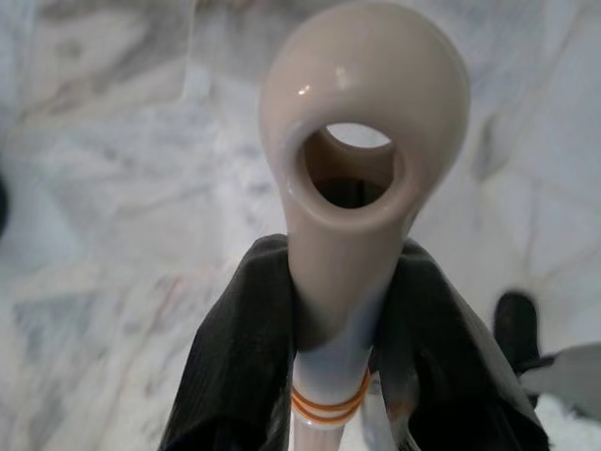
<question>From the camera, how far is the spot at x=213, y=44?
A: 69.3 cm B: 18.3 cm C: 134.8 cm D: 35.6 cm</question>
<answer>A</answer>
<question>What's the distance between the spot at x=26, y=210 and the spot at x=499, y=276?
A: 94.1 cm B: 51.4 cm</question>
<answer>A</answer>
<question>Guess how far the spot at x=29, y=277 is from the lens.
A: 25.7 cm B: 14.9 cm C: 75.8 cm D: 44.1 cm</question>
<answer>C</answer>
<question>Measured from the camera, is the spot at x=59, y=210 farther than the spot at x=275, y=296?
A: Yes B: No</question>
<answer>A</answer>
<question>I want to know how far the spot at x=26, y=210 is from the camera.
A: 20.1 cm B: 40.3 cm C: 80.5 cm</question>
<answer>C</answer>
